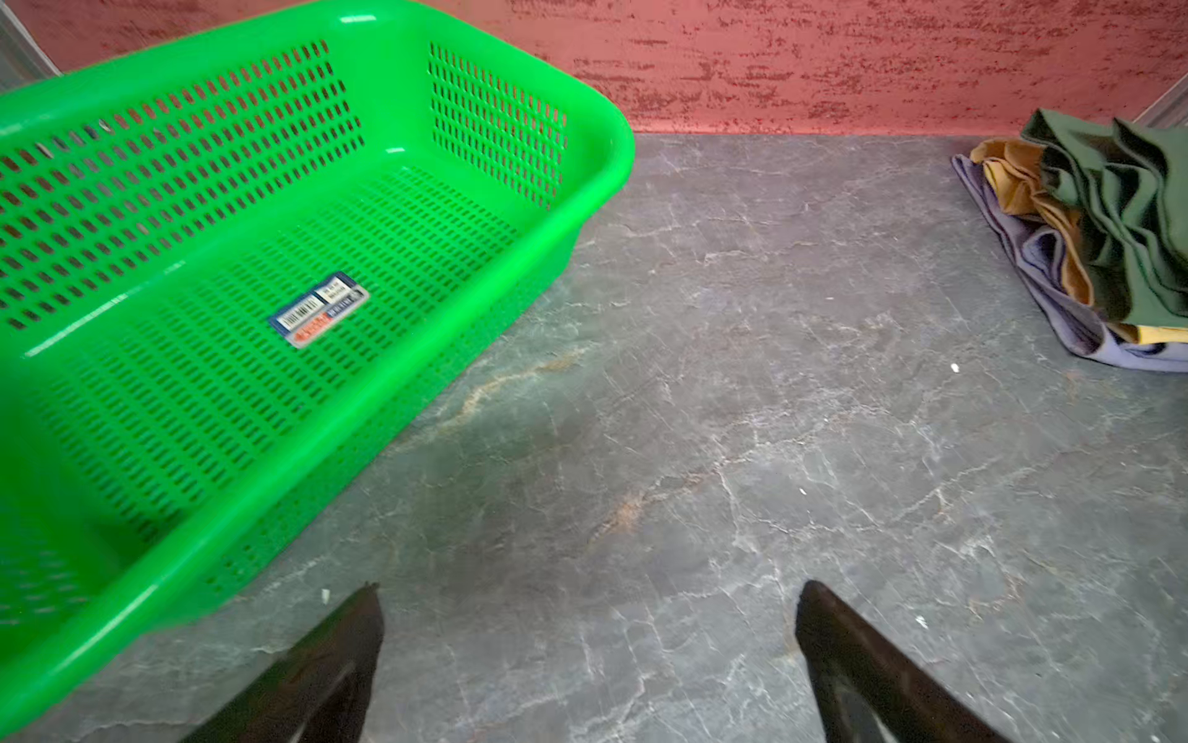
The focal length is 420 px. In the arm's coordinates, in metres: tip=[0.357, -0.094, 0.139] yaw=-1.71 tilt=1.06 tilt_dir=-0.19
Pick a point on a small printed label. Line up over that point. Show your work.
Small printed label: at (318, 309)
Going straight down, the gripper lands at: (562, 636)
Error right in the image ≈ -0.167 m
Error up in the image ≈ 0.171 m
Image right, in the arm's axes = (cos(yaw), sin(yaw)) = (cos(-1.71), sin(-1.71)) = (-0.139, -0.990)
Image up, in the arm's axes = (-sin(yaw), cos(yaw)) = (0.990, -0.139)
Move = error right · image right + error up · image up = -0.167 · (-0.139, -0.990) + 0.171 · (0.990, -0.139) = (0.193, 0.142) m
Goal = tip + move = (0.357, -0.094) + (0.193, 0.142) = (0.550, 0.048) m
Distance to move = √(0.193² + 0.142²) = 0.240 m
Lined up before the move (within 0.02 m)? 0.240 ≥ 0.02, so no
